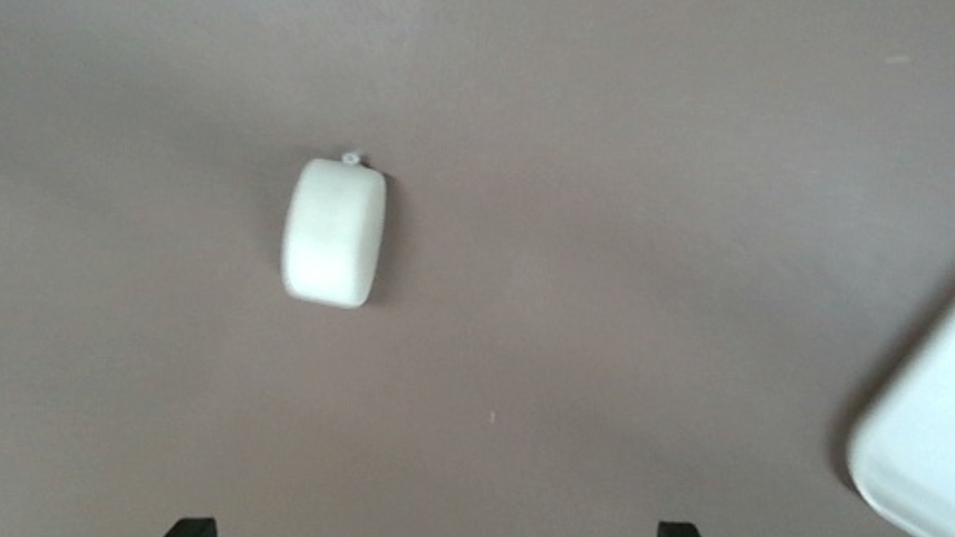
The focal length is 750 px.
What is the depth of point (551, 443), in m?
0.370
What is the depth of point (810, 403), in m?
0.360
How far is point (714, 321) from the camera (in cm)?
35.1
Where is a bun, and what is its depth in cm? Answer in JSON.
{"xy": [334, 233], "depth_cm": 30.9}
